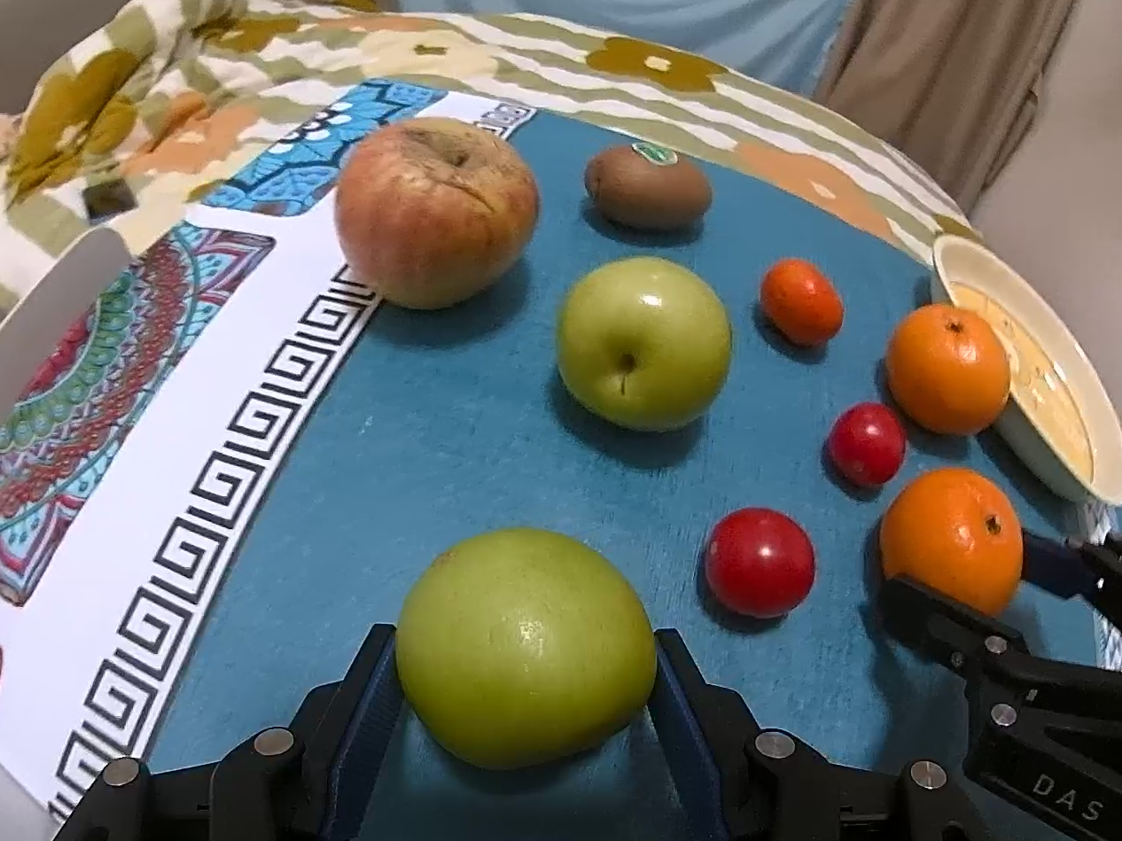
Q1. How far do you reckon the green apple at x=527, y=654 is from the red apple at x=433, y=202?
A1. 5.0 in

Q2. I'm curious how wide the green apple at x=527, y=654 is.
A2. 1.9 in

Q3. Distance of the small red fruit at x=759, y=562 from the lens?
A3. 5.2 in

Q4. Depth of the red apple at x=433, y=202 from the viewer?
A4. 5.6 in

